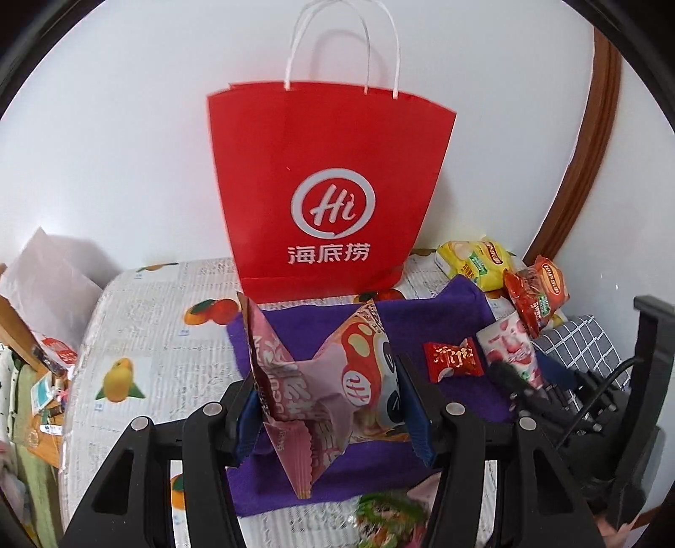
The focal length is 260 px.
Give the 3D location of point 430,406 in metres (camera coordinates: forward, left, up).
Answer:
(0.074, -0.031, -0.037)

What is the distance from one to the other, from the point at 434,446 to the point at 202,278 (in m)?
0.40

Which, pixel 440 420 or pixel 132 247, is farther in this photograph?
pixel 132 247

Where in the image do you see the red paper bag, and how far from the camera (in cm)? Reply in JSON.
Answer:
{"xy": [329, 190], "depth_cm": 23.4}

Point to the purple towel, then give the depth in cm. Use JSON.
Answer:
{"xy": [443, 320], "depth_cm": 33.7}

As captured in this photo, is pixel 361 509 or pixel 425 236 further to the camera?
pixel 425 236

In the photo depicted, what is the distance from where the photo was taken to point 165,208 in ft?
1.05

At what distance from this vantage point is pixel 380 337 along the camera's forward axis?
0.10 m

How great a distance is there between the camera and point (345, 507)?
18.2cm

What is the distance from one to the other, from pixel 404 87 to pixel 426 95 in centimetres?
3.5

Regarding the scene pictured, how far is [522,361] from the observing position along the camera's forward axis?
0.544 ft

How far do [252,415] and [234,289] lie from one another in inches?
12.46

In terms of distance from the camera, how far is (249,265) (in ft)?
0.97

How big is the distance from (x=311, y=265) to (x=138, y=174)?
0.967 ft

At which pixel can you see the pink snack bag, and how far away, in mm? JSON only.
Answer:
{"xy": [321, 380], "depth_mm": 80}

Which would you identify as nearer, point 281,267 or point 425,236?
point 281,267

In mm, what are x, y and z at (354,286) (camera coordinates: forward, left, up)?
(358, -29, 9)

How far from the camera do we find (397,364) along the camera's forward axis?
0.323 ft

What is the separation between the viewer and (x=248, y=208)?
0.23 metres

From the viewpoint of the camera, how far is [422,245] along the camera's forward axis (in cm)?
47.9
